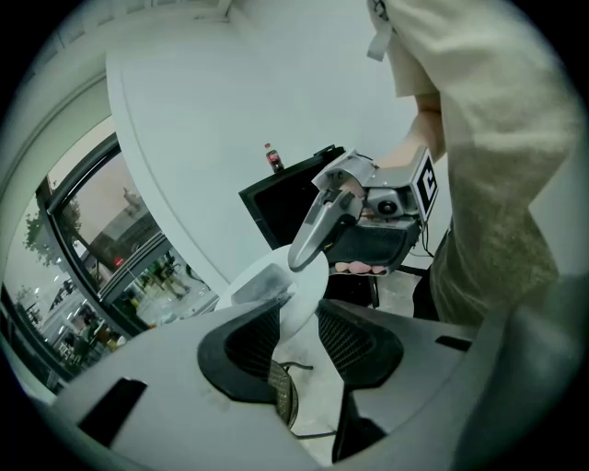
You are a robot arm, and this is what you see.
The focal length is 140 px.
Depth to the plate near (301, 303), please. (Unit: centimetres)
11.0 centimetres
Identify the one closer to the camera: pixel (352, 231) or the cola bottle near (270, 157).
Pixel (352, 231)
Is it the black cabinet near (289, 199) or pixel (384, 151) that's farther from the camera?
Pixel (384, 151)
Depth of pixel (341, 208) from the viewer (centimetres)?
14.9 centimetres
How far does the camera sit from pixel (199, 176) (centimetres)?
57.4 centimetres
